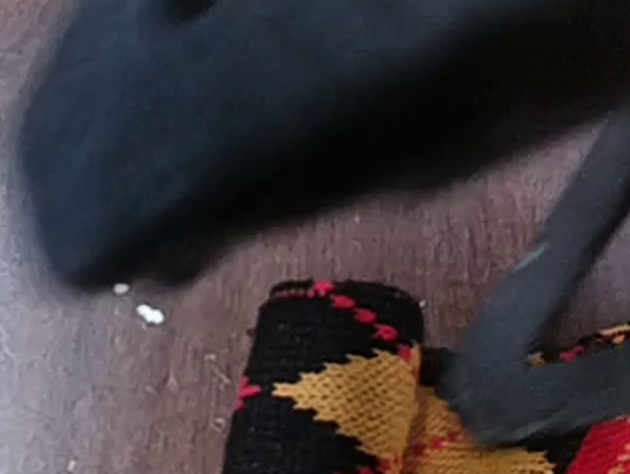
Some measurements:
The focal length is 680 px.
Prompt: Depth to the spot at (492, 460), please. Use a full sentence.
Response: The spot at (492, 460) lies at roughly 4.4 inches from the camera.

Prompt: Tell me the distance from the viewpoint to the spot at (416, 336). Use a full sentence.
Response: The spot at (416, 336) lies at roughly 3.9 inches from the camera.

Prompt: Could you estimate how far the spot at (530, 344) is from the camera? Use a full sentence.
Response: The spot at (530, 344) is at a depth of 4.4 inches.

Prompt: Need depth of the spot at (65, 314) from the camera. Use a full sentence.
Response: The camera depth at the spot at (65, 314) is 4.4 inches.

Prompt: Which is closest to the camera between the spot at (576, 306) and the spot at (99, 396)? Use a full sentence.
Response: For the spot at (576, 306) versus the spot at (99, 396), closer to the camera is the spot at (99, 396).

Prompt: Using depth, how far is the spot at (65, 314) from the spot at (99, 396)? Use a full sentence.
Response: A straight line from the spot at (65, 314) to the spot at (99, 396) would be 0.6 inches long.

